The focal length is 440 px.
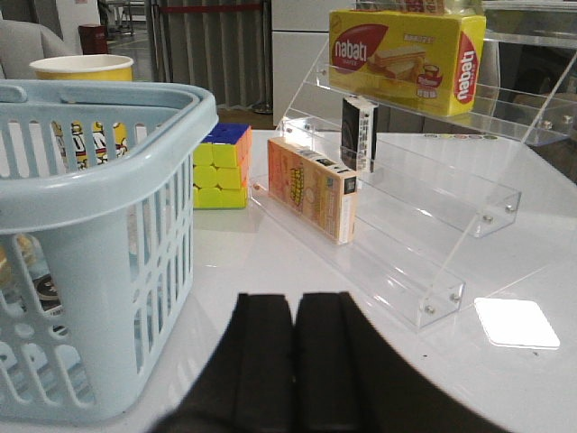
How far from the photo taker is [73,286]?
0.228m

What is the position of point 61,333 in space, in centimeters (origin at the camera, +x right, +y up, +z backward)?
(-12.4, -7.1, -24.9)

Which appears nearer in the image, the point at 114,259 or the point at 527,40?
the point at 114,259

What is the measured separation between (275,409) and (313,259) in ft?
1.334

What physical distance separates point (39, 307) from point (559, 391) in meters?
0.345

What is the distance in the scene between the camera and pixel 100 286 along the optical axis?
9.28 inches

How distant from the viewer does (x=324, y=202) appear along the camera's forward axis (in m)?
0.493

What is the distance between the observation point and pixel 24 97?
1.285 ft

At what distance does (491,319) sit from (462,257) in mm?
103

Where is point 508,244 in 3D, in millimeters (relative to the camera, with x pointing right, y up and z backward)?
(253, -44, -506)

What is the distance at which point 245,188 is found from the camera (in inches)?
23.20

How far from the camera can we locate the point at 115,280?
243 millimetres

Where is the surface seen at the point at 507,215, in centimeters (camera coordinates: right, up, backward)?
(19.1, -0.8, -38.5)

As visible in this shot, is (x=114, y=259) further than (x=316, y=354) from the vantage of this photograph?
Yes

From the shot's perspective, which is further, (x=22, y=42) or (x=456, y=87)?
(x=22, y=42)

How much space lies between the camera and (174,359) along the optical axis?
1.140 feet

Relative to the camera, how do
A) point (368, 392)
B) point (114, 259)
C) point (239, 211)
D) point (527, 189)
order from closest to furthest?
point (368, 392)
point (114, 259)
point (239, 211)
point (527, 189)

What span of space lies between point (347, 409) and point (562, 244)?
0.528m

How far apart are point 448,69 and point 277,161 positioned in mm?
229

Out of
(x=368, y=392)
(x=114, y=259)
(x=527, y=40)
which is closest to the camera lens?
(x=368, y=392)

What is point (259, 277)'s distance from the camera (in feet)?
1.464

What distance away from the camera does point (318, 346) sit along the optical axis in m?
0.089

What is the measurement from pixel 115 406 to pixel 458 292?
11.94 inches
